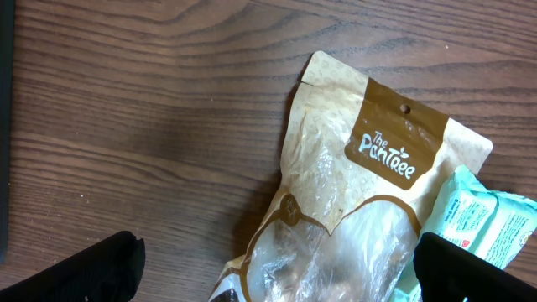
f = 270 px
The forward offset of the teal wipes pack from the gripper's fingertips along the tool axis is 72 millimeters.
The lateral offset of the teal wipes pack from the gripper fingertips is 144 millimeters to the right.
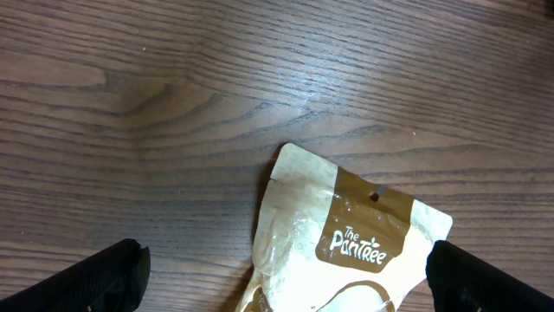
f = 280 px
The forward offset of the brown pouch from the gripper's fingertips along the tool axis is 77 millimeters.
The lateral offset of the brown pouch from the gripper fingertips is 48 millimeters to the right.
